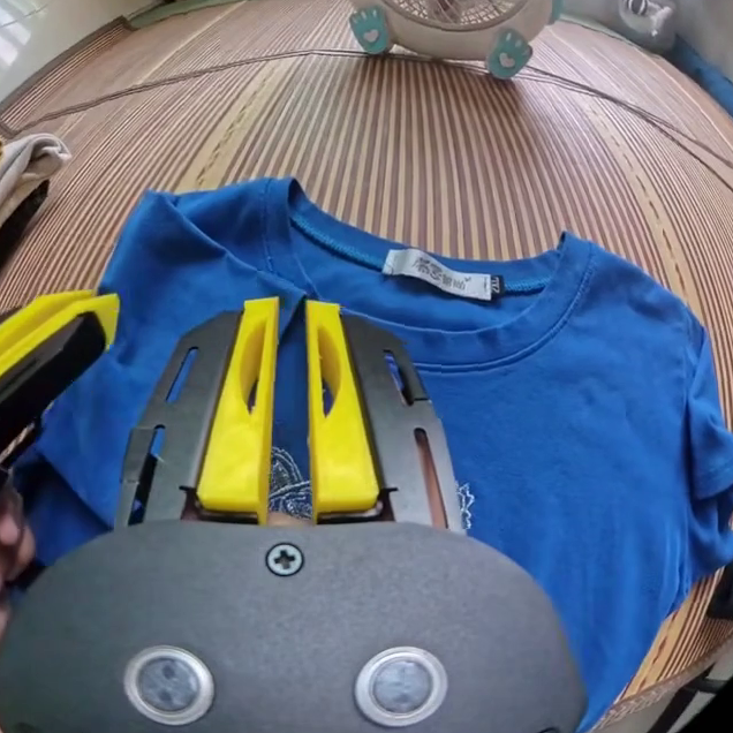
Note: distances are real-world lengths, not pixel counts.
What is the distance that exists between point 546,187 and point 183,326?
293 millimetres

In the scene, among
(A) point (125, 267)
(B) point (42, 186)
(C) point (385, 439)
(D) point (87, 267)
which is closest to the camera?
(C) point (385, 439)

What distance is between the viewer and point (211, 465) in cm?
6.4

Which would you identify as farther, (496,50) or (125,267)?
(496,50)

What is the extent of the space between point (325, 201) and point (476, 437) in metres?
0.179

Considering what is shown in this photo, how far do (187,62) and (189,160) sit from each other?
36.6 centimetres

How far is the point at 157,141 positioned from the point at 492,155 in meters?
0.337

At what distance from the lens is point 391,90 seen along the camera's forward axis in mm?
261

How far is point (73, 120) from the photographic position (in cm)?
28.9

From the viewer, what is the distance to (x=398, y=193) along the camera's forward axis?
0.211 meters

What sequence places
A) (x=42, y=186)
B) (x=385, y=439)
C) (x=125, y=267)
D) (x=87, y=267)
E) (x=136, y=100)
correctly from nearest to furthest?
(x=385, y=439), (x=125, y=267), (x=87, y=267), (x=42, y=186), (x=136, y=100)

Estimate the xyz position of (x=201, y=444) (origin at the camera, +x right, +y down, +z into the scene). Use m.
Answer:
(-0.037, 0.019, 0.067)

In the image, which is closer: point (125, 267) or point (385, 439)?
point (385, 439)

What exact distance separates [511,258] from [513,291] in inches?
1.07

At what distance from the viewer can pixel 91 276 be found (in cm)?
18.0

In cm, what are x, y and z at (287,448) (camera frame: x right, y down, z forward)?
(-3.9, 4.3, 16.0)

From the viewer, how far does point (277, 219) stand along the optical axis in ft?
0.601

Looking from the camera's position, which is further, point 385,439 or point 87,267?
point 87,267

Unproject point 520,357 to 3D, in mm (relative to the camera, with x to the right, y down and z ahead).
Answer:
(87, -3, 175)

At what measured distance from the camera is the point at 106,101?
299mm

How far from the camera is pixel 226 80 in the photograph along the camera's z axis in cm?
27.9

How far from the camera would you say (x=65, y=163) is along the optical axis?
18.9 cm

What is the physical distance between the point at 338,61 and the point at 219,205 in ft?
0.999
